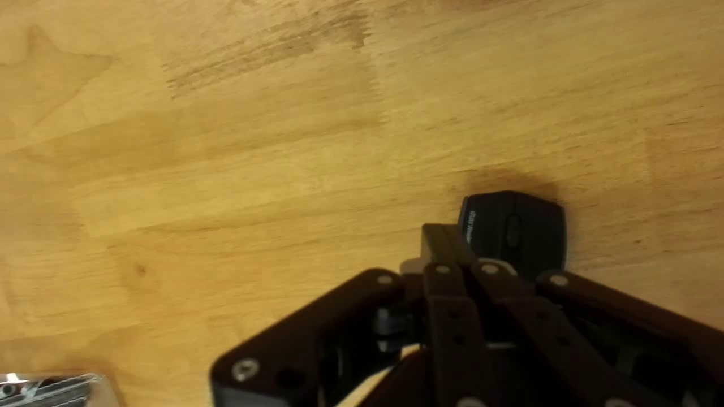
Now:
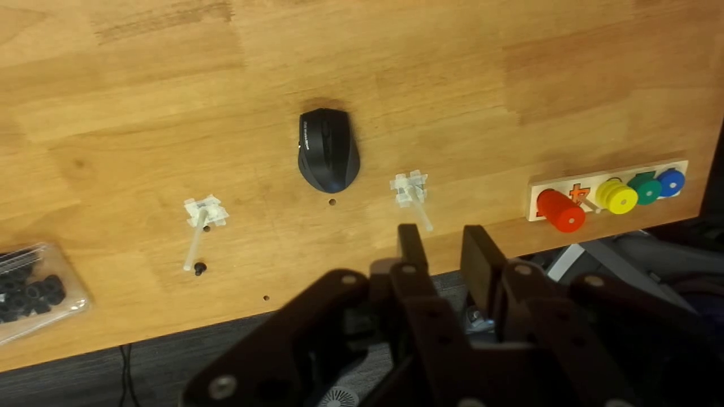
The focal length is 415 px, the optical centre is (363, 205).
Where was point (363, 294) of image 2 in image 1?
on the gripper
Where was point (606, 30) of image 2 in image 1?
out of view
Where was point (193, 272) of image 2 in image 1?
out of view
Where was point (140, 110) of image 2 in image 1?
[220, 196]
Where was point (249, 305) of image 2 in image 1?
out of view
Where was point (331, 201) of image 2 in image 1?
hidden
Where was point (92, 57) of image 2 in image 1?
[163, 118]
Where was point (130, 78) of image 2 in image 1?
[209, 147]
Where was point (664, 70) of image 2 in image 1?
out of view
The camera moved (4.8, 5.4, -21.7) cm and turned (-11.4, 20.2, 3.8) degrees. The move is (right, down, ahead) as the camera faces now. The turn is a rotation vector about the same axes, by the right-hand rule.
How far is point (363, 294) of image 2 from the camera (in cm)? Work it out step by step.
Match in image 1: it moves with the camera, so can't triangulate
Estimated depth ≈ 11.8 cm
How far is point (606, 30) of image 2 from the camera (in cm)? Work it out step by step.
Match in image 1: out of view, so can't triangulate
Estimated depth ≈ 46.4 cm
